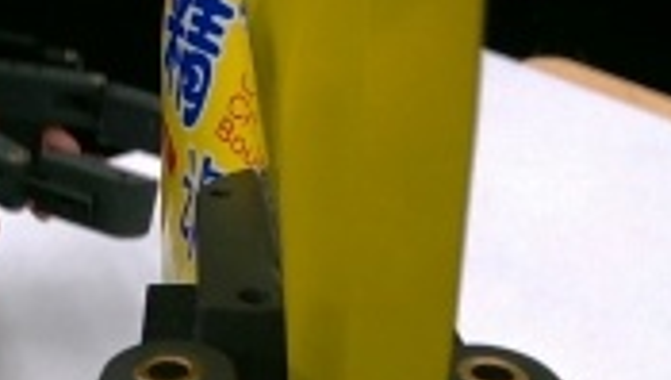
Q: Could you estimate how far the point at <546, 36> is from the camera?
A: 156 cm
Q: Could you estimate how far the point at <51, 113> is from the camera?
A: 31 cm
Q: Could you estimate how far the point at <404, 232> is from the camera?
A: 6 cm
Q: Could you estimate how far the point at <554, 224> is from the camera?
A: 46 cm
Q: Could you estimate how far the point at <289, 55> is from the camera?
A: 6 cm
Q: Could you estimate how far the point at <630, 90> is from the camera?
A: 60 cm
